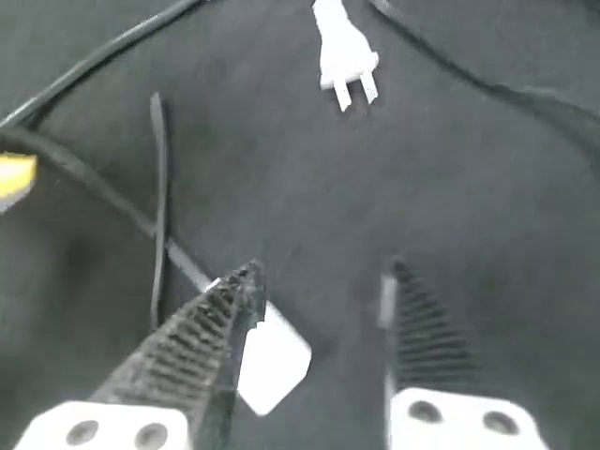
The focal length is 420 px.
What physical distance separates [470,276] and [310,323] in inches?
3.15

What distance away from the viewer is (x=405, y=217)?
8.02 inches

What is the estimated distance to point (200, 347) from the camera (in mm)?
94

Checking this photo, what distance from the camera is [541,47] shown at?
0.665 ft

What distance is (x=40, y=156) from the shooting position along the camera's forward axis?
198 mm

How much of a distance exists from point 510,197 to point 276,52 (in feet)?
0.429

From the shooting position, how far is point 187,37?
19.9 cm

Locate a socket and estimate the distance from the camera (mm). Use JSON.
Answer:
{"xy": [273, 360], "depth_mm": 202}

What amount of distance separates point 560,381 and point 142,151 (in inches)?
9.03

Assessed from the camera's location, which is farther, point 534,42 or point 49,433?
point 534,42

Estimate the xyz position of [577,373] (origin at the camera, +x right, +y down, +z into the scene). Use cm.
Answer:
(13.9, 7.6, 20.8)

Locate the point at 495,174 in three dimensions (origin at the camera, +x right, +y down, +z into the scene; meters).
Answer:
(0.096, -0.021, 0.204)

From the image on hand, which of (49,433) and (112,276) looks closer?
(49,433)

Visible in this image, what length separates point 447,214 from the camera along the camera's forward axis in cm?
20.4

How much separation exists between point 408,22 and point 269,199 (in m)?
0.105

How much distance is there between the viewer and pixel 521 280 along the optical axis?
0.206 metres

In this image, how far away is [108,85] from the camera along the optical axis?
0.198m
